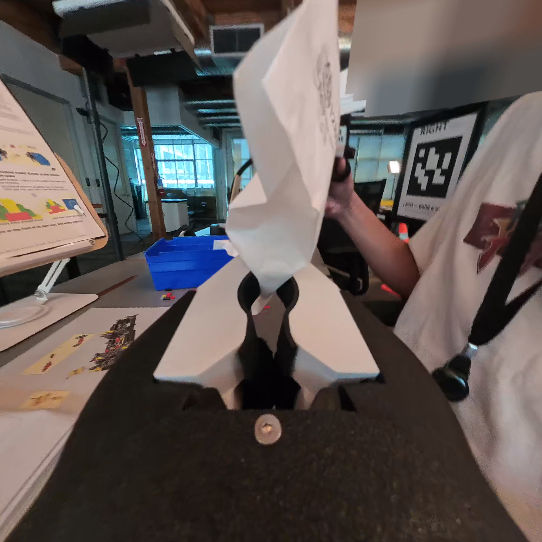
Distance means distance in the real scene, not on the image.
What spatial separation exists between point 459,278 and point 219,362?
0.32 meters

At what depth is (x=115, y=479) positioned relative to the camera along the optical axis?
4.3 centimetres

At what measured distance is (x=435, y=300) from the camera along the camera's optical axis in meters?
0.31

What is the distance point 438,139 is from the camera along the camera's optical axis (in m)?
0.63

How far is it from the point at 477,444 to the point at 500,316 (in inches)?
4.72

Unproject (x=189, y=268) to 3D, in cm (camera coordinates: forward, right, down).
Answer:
(57.6, -20.5, -0.6)

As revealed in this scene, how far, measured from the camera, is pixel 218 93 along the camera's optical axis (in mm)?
4914

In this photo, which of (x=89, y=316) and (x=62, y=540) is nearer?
(x=62, y=540)

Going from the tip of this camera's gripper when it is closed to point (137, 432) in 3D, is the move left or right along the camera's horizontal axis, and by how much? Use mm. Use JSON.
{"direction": "left", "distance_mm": 31}

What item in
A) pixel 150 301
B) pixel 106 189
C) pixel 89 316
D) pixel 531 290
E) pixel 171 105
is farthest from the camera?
pixel 171 105

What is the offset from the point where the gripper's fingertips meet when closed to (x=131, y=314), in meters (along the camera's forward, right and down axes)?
(0.311, -0.285, 0.103)

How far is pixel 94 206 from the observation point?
4318 mm

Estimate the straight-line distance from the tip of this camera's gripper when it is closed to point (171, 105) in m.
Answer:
6.33

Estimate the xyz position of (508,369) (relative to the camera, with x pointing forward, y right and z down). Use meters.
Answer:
(0.201, 0.210, 0.087)

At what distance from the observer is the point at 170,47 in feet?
2.21

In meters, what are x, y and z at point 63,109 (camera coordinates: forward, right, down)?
(3.875, -3.543, -2.759)

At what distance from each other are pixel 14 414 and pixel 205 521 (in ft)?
1.10

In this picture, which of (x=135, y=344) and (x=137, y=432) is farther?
(x=135, y=344)

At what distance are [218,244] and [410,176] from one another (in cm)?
64.7

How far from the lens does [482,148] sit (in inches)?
12.16

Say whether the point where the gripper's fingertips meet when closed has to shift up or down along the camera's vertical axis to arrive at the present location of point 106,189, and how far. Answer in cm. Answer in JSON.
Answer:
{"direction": "up", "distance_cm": 26.1}

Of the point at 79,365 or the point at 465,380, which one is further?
the point at 79,365

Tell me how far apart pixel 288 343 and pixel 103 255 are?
432.4 cm

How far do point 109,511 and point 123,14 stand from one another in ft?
2.79

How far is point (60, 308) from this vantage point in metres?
0.48

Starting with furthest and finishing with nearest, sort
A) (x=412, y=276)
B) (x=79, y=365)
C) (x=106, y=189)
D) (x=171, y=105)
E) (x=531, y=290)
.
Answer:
1. (x=171, y=105)
2. (x=106, y=189)
3. (x=412, y=276)
4. (x=79, y=365)
5. (x=531, y=290)

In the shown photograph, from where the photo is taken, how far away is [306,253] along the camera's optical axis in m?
0.09
